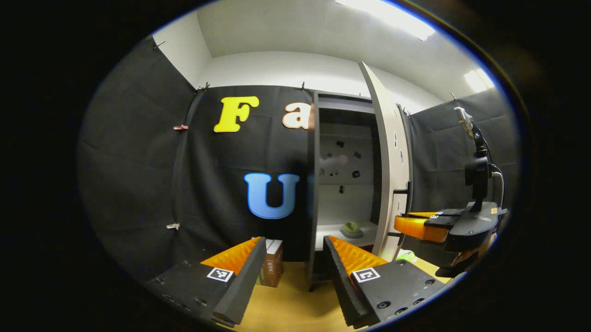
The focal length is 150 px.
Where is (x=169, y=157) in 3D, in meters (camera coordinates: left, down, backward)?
(0.747, -0.072, -0.646)

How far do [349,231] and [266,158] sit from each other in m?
0.68

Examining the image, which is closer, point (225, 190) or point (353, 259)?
point (353, 259)

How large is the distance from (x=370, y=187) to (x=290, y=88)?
1.03 meters

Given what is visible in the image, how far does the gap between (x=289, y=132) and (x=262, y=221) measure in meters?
0.69

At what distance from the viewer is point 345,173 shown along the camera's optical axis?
2.669ft

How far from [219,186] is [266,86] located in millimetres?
908

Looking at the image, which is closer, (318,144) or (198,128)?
(318,144)

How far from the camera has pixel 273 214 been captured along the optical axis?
2.938ft

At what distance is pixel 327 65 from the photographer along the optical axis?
1.14 metres

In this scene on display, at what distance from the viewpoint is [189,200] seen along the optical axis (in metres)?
0.74

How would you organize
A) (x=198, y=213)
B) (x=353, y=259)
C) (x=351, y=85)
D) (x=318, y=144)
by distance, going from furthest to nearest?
1. (x=351, y=85)
2. (x=198, y=213)
3. (x=318, y=144)
4. (x=353, y=259)

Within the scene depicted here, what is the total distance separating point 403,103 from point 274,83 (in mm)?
1426

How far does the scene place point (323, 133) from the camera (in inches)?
32.43

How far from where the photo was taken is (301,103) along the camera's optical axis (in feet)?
3.37

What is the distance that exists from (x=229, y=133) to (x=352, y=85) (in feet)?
3.85

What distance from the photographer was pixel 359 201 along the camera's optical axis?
798 mm

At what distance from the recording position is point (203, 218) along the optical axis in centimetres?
76.3

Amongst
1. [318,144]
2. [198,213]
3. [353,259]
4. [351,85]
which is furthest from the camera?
[351,85]

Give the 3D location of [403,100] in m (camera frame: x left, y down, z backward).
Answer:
(-1.273, -0.895, -1.203)

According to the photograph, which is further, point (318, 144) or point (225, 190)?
point (225, 190)

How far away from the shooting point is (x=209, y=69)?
3.384 ft

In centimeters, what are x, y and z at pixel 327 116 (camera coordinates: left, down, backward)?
(-14.9, -26.7, -62.3)
